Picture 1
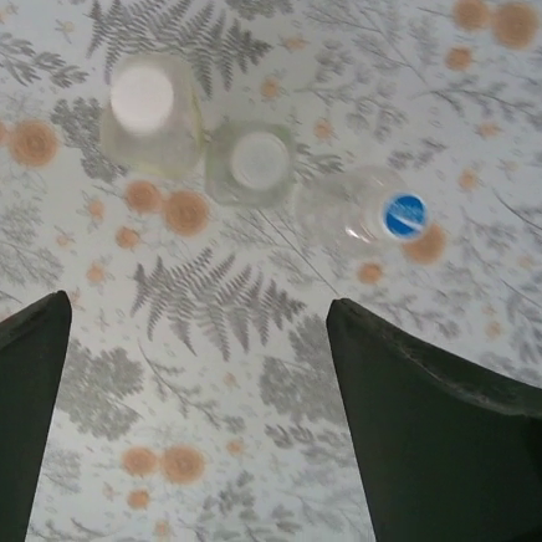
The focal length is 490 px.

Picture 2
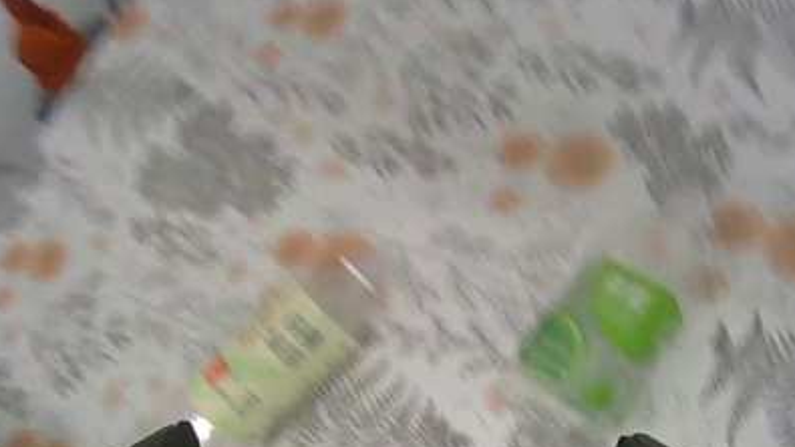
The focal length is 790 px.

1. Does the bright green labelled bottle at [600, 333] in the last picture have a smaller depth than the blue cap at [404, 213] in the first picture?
No.
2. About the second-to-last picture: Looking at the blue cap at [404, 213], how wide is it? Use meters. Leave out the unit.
0.025
